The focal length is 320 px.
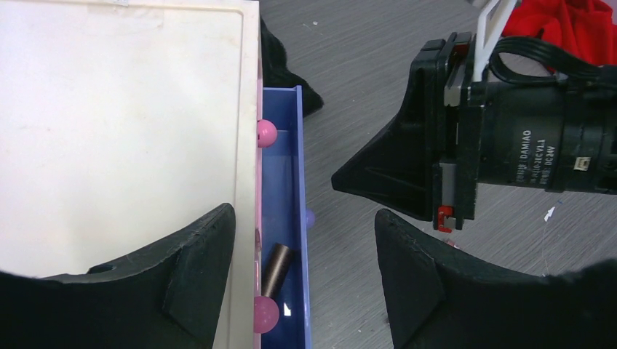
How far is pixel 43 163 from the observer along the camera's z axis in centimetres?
16.8

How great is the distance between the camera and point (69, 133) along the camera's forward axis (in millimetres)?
175

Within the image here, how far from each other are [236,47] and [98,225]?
12.9cm

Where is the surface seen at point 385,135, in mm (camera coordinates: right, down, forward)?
(47, -25, 193)

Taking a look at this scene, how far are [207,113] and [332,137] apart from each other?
27.8 cm

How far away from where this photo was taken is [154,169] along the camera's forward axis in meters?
0.173

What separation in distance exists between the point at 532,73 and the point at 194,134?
23.14 inches

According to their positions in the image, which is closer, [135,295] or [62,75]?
[135,295]

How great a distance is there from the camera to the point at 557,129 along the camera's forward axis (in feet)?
0.461

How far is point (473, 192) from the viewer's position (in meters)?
0.162

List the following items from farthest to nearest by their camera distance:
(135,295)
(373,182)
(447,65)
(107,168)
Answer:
(373,182)
(107,168)
(447,65)
(135,295)

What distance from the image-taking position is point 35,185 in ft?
0.539

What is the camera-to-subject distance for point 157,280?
0.072m

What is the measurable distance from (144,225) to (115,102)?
0.076 metres

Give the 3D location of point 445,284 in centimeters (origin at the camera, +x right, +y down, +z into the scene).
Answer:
(3.1, 2.5, 7.2)

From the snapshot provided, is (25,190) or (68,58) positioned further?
(68,58)

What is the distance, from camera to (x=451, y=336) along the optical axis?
0.070 metres
